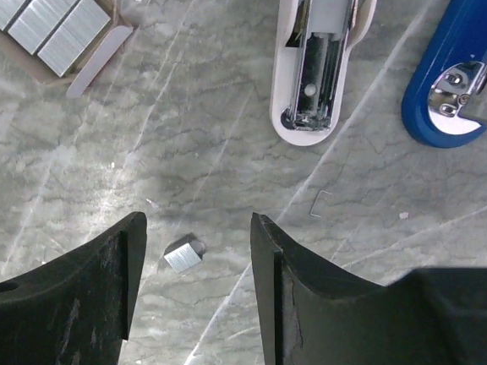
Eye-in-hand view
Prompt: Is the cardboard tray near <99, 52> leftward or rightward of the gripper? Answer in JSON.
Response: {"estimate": "left"}

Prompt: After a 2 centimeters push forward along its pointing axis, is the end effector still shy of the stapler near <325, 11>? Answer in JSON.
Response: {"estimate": true}

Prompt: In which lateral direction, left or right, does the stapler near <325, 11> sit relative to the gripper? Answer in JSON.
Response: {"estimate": "right"}

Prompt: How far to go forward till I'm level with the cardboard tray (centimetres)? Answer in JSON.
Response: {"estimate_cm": 4.8}

